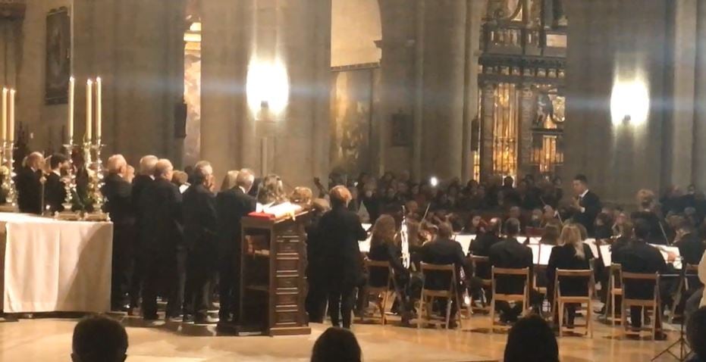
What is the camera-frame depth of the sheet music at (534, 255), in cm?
1562.5
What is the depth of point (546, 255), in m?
15.39
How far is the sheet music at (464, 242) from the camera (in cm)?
1725.0
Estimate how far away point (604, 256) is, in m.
16.11
